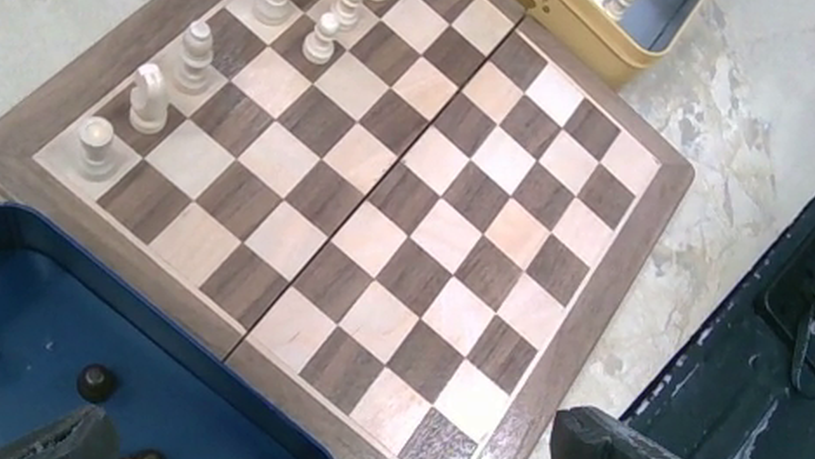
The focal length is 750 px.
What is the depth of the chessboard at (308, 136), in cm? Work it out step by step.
Physical span ≈ 28.5 cm
Edges: (149, 3), (581, 366)
Apparent span = √((581 - 149)² + (366 - 3)²) = 564 px
Distance from the camera = focal length × physical span / apparent span = 750 × 28.5 / 564 = 37.9 cm
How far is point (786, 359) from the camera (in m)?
0.470
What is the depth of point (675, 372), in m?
0.442
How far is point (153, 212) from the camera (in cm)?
33.6
